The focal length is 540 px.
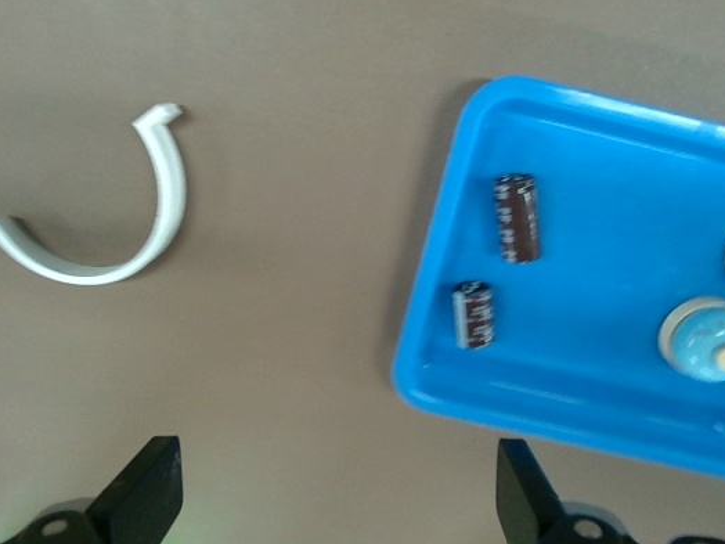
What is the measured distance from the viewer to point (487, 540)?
514mm

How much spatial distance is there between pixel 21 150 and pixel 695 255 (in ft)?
1.749

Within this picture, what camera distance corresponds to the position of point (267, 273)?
44.1cm

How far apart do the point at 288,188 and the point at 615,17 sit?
0.262 m

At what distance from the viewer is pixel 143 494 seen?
128mm

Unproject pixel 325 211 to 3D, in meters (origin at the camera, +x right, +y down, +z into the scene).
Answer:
(-0.029, -0.048, 0.420)

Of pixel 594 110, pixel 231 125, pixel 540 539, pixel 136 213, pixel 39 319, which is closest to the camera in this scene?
pixel 540 539

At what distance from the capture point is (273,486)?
1.678ft

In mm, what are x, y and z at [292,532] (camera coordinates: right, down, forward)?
(-68, 255, 528)

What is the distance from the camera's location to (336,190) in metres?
0.414

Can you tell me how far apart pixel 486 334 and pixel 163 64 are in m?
0.315

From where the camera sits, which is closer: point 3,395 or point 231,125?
point 231,125

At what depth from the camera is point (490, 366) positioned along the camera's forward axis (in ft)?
1.483

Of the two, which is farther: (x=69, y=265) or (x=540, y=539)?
(x=69, y=265)

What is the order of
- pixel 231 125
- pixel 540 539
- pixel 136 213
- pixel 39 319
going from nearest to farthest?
pixel 540 539, pixel 231 125, pixel 136 213, pixel 39 319

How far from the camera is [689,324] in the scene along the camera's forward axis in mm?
406

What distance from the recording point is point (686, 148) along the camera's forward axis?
0.377 metres

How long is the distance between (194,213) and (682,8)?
15.09 inches

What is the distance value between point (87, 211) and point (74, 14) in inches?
5.75

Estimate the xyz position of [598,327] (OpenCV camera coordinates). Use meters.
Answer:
(0.192, 0.045, 0.433)

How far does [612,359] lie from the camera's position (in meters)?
0.441

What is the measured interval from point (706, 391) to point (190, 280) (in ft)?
1.456

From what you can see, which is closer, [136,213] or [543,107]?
[543,107]
